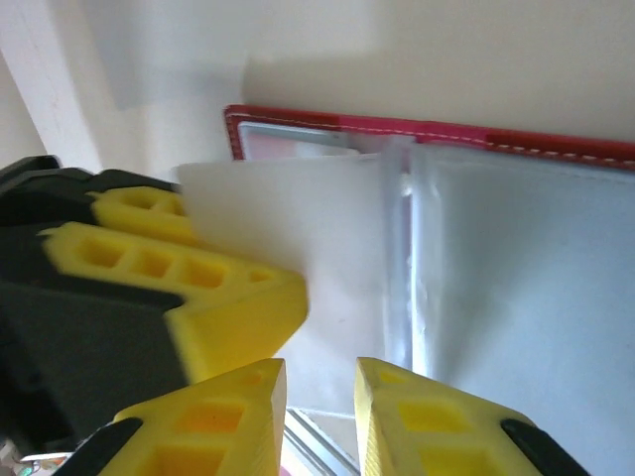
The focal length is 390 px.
For this image, is the holder at 496,134 less than 2 in away from the camera? Answer in JSON. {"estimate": false}
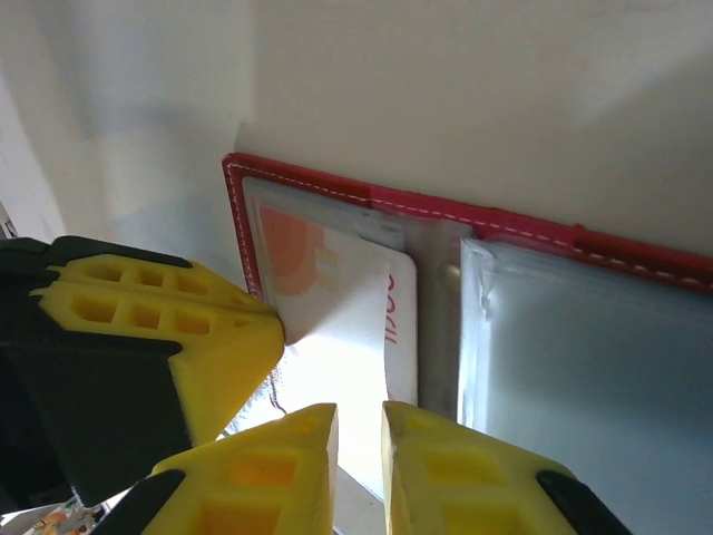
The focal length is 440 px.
For this image, is the chip at 309,246 less than 7 in away from the camera? Answer in JSON. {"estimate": true}
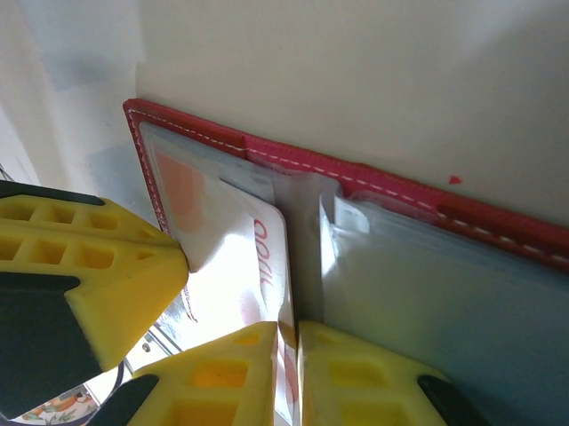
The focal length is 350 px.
For this image, is the whitish card at 253,256 less than 5 in away from the camera? Answer in JSON. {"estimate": true}
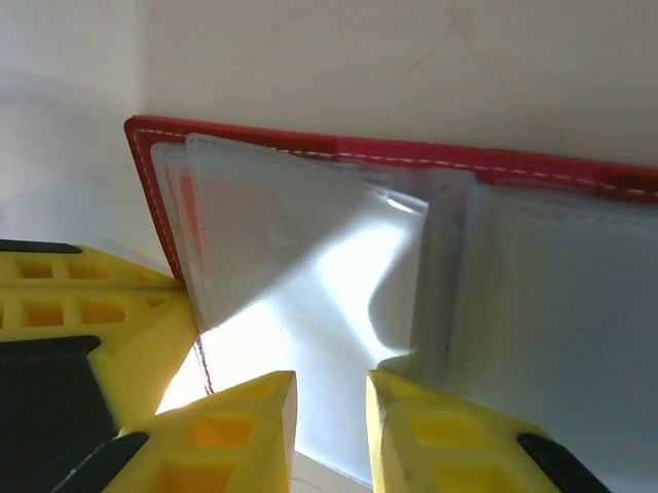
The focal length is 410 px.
For this image, is pixel 303,129 less than 1.5 in away from the camera? Answer in JSON. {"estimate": false}
